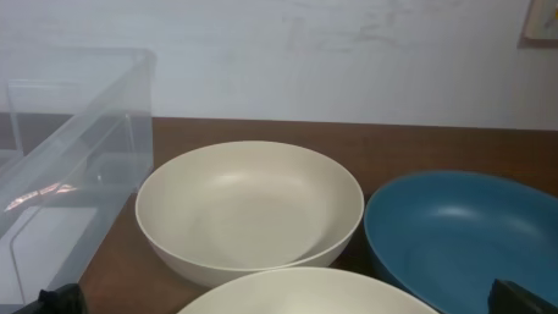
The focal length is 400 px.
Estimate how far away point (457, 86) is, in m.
0.597
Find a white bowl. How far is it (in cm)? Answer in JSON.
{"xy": [250, 204], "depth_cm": 42.5}
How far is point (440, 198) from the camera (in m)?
0.406
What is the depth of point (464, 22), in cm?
55.4
